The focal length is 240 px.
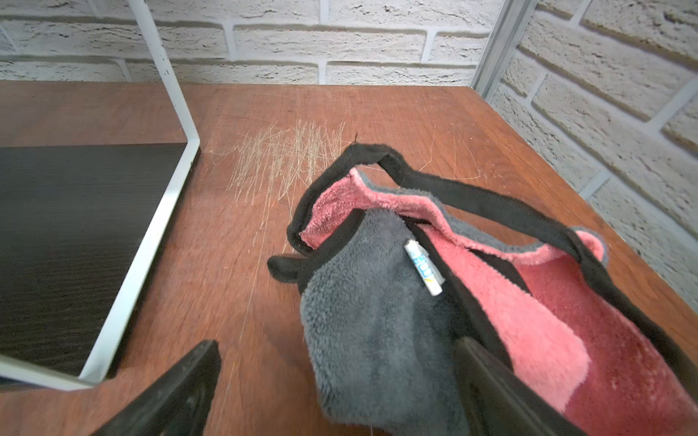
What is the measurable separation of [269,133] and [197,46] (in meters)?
0.210

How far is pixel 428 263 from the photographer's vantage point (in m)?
0.124

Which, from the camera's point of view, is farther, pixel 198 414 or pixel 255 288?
pixel 255 288

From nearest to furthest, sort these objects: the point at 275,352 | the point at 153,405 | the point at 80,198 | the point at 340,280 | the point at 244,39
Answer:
1. the point at 153,405
2. the point at 340,280
3. the point at 275,352
4. the point at 80,198
5. the point at 244,39

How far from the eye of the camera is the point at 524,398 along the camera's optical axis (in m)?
0.064

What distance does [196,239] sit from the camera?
188 millimetres

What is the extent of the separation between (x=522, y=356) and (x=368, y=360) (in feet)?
0.203

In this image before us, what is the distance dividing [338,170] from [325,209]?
23 millimetres

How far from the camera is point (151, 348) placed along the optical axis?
14.0 cm

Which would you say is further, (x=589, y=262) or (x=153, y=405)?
(x=589, y=262)

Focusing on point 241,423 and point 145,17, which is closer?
point 241,423

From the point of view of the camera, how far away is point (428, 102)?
361 mm

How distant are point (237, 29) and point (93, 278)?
35.3 cm

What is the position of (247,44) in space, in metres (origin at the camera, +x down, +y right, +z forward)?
(-0.242, -0.140, 0.371)

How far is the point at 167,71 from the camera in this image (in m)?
0.203

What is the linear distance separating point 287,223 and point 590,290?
0.619ft

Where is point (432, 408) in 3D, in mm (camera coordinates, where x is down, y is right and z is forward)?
(74, 38, 101)

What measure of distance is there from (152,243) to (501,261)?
0.226 metres

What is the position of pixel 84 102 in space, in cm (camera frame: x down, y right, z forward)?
(-13.7, -33.3, 31.9)

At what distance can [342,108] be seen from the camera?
0.335 meters

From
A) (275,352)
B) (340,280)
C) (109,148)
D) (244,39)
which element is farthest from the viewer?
(244,39)

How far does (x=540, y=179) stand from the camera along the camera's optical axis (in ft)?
0.858

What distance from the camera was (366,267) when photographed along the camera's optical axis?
0.382 ft
